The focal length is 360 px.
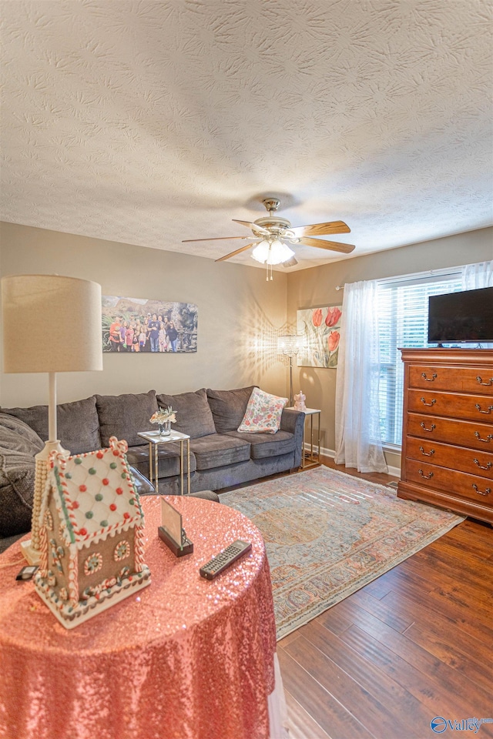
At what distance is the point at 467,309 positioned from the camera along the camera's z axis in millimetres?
3156

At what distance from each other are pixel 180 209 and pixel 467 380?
2.75m

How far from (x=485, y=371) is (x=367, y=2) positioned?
2596 millimetres

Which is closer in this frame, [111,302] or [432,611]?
[432,611]

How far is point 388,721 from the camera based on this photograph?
4.48 feet

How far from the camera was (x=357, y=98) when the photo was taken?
1613 mm

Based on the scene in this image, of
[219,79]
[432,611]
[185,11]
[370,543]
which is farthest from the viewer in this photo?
[370,543]

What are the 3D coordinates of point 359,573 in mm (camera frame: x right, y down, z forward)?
(705, 1273, 2256)

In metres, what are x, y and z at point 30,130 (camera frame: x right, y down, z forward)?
(-1.11, -1.23, 1.86)

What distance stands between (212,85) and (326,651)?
2.58 metres

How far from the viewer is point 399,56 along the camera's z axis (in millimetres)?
1386

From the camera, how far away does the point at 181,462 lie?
3139mm

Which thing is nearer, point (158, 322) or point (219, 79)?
point (219, 79)

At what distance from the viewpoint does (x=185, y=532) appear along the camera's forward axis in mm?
1210

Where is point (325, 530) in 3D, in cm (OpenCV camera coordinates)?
(61, 124, 277)

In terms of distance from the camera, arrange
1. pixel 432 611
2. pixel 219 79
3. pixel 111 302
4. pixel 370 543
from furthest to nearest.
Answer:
pixel 111 302 → pixel 370 543 → pixel 432 611 → pixel 219 79

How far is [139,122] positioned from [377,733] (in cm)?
279

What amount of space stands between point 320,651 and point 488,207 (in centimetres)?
323

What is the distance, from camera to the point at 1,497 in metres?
1.26

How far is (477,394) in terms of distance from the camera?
2.95m

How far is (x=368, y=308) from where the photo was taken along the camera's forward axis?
4203 millimetres

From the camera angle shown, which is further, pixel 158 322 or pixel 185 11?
pixel 158 322

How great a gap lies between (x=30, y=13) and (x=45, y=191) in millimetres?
1544
